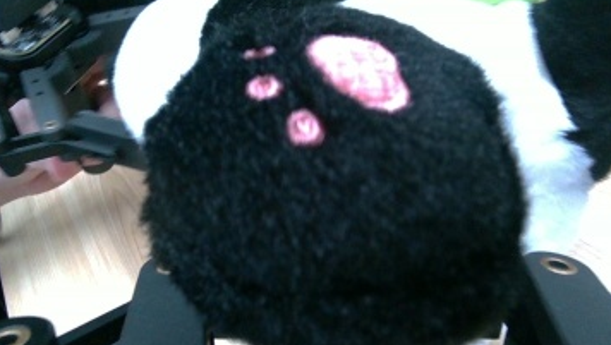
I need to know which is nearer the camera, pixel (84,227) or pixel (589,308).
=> pixel (589,308)
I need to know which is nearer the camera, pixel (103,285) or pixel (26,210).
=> pixel (103,285)
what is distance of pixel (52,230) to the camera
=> roughly 34.0 cm
